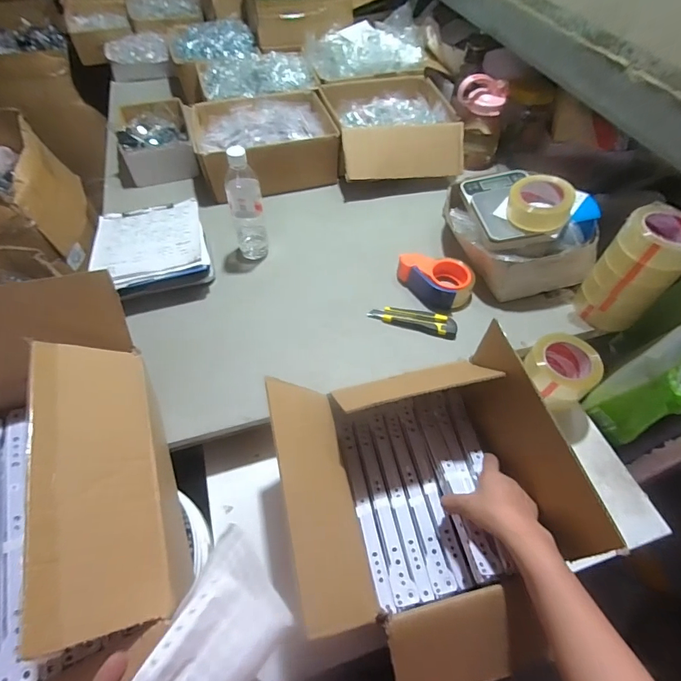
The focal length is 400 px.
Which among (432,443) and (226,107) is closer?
(432,443)

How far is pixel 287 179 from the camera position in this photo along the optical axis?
95.0 centimetres

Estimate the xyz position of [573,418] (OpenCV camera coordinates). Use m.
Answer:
(0.438, 0.146, 0.749)

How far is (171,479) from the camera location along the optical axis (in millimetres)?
553

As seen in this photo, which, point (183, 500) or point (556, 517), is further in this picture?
point (183, 500)

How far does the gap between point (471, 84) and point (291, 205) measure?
1.694ft

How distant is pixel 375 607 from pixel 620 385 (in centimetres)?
58.2

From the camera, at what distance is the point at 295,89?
3.480 ft

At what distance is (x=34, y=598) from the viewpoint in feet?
1.044

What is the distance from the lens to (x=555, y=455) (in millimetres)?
490

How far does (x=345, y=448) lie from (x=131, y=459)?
1.049ft

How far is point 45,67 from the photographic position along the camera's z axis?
1.419m

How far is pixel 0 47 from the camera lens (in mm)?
1365

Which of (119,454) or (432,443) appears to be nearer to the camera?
(119,454)

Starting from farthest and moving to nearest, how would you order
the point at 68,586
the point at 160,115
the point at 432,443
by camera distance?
the point at 160,115
the point at 432,443
the point at 68,586

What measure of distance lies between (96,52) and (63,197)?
774 millimetres

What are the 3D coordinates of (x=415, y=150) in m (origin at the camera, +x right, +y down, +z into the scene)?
(0.180, -0.453, 0.949)

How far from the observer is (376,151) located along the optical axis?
3.025 feet

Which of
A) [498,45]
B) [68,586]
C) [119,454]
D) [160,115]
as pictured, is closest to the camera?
[68,586]

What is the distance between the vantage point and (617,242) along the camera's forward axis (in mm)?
675

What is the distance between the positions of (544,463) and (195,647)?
1.430 feet

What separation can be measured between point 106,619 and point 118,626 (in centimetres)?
1.3

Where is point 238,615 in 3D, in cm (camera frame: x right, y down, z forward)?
(-7.9, 21.3, 30.7)
